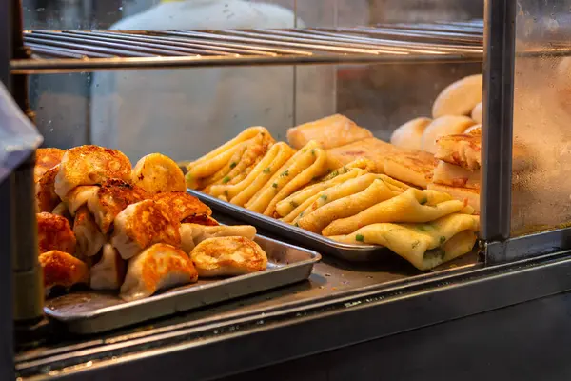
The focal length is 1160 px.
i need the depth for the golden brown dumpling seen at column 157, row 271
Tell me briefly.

About 1.18 m from the camera.

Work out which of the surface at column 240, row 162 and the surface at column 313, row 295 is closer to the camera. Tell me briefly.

The closer one is the surface at column 313, row 295.

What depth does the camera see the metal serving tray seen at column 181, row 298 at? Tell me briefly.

The metal serving tray seen at column 181, row 298 sits about 1.17 m away.

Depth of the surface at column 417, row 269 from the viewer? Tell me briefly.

The depth is 1.34 m.

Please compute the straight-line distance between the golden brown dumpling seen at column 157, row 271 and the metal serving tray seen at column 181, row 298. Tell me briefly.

Best guess: 0.04 m.

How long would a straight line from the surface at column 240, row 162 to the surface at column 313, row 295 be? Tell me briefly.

That's roughly 0.45 m.

